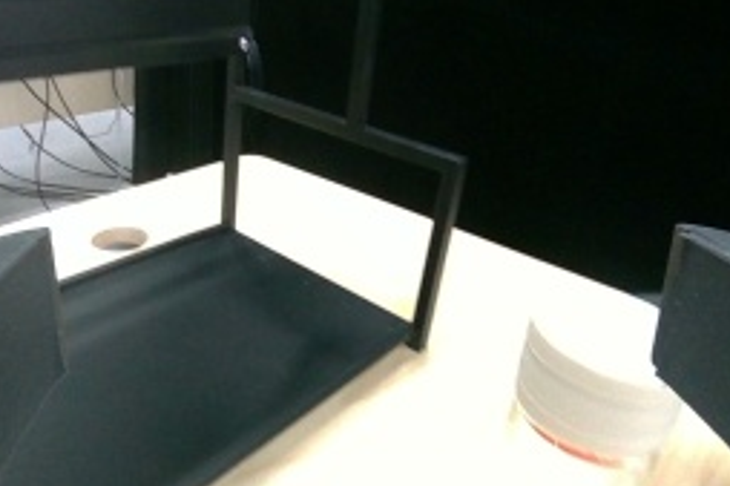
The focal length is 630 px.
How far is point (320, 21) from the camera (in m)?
1.332
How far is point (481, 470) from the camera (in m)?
0.313
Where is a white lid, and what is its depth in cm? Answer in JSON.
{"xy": [596, 401], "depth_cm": 18.1}
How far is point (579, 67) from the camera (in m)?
1.025
